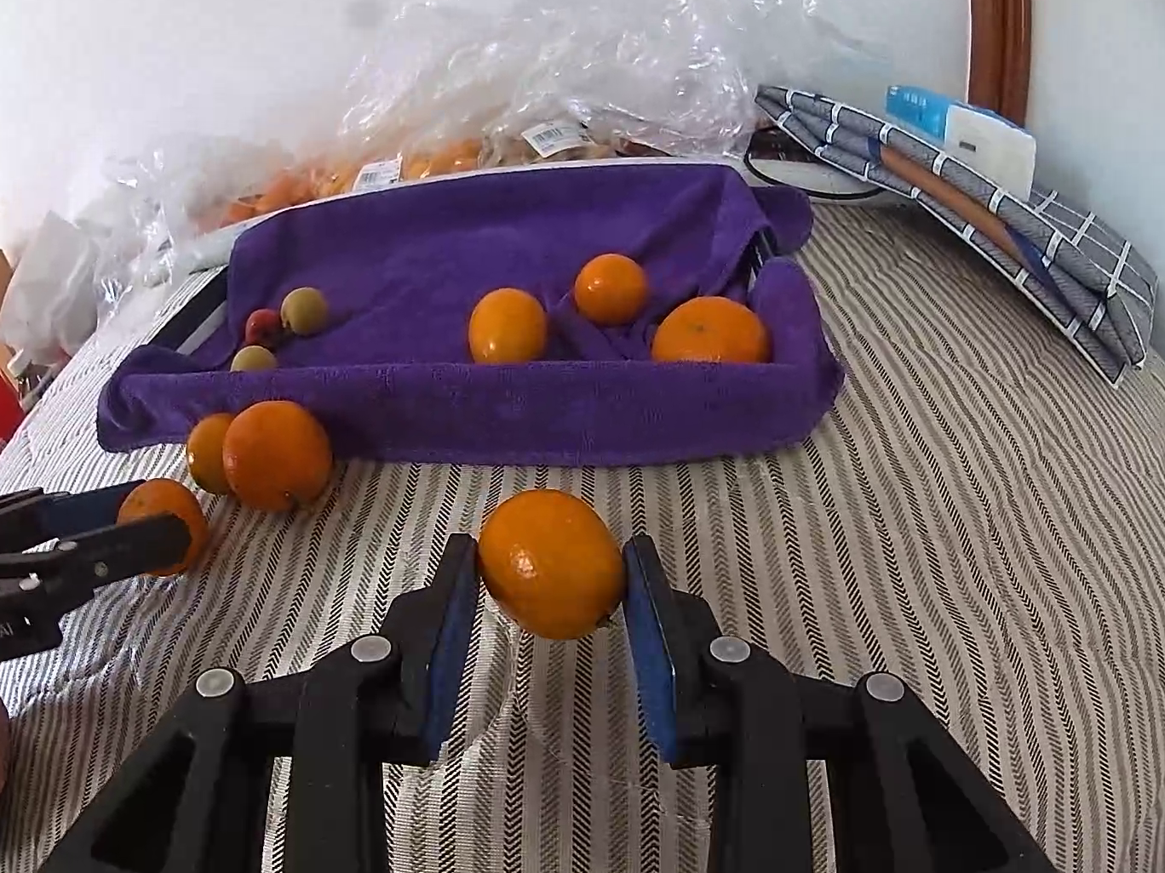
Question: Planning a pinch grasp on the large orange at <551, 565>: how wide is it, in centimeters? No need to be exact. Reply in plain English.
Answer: The real width of the large orange at <551, 565> is roughly 3 cm.

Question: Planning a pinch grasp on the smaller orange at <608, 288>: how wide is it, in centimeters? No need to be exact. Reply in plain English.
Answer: The real width of the smaller orange at <608, 288> is roughly 3 cm.

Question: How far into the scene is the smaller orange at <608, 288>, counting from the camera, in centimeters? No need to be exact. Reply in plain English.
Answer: In this image, the depth of the smaller orange at <608, 288> is roughly 21 cm.

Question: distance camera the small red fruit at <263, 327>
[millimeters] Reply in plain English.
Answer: In this image, the depth of the small red fruit at <263, 327> is roughly 252 mm.

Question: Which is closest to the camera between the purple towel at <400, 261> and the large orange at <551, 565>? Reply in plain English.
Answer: Measured from the camera, the closer of the purple towel at <400, 261> and the large orange at <551, 565> is the large orange.

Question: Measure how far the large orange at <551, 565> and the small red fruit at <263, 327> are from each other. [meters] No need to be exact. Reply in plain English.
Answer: The vector from the large orange at <551, 565> to the small red fruit at <263, 327> has a length of 0.23 m.

